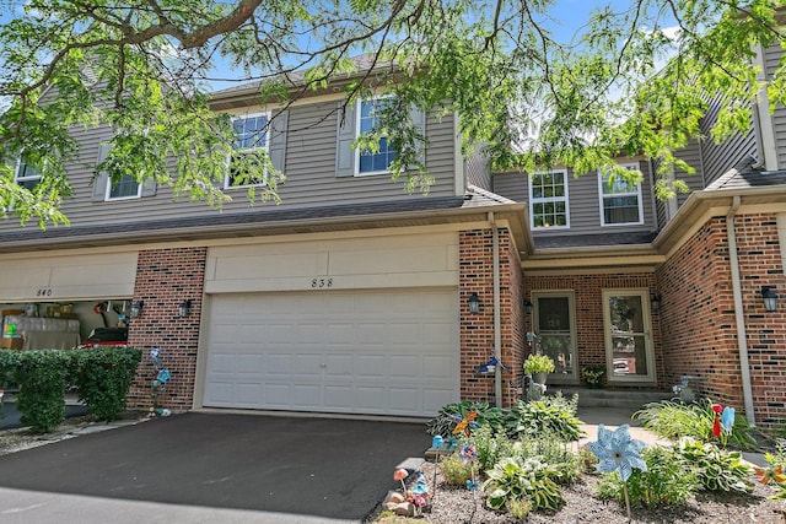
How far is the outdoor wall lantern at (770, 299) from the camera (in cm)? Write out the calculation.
Edges: (767, 285), (772, 312)
Real span ≈ 35.4 cm
Apparent span = √((772 − 767)² + (312 − 285)²) = 27 px
Focal length ≈ 460 px
Distance = focal length × real span / apparent span = 460 × 35.4 / 27 = 603.1 cm
